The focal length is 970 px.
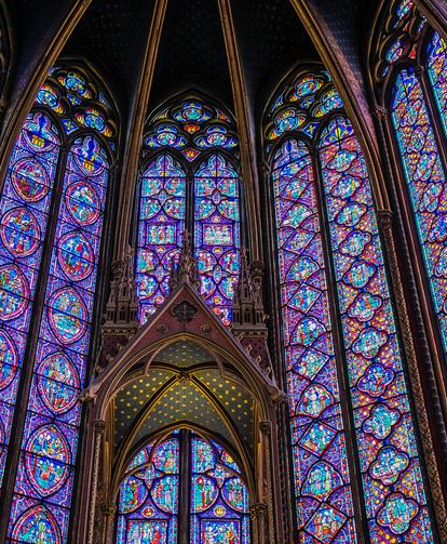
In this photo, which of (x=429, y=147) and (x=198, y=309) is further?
(x=429, y=147)

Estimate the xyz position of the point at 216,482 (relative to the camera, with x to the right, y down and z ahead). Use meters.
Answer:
(-0.09, 2.81, 12.84)

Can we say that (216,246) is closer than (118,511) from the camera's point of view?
No

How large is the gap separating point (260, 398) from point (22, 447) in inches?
142

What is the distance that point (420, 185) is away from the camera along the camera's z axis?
47.4 ft

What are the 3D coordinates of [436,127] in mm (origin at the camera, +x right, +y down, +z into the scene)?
(3136, -2126, 14584)

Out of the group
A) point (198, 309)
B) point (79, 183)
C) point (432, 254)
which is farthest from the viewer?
point (79, 183)

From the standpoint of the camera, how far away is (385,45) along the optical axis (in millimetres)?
16563

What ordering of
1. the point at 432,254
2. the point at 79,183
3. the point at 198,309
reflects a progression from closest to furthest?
1. the point at 198,309
2. the point at 432,254
3. the point at 79,183

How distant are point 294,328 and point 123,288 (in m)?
3.33

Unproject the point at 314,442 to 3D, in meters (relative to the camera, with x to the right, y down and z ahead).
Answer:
(1.23, 2.31, 13.12)

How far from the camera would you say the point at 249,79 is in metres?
17.4

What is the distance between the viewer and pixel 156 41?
16.7 meters

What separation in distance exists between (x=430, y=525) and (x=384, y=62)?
8.13 m

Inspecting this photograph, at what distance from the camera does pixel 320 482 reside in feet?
41.7

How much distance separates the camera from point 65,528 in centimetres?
1218

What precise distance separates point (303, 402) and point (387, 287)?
2058 mm

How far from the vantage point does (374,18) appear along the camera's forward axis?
663 inches

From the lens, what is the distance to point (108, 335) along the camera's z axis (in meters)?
11.4

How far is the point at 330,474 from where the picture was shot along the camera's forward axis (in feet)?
41.7

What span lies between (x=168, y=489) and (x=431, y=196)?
557 cm

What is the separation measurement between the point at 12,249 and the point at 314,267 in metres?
4.63

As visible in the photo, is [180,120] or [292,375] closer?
[292,375]
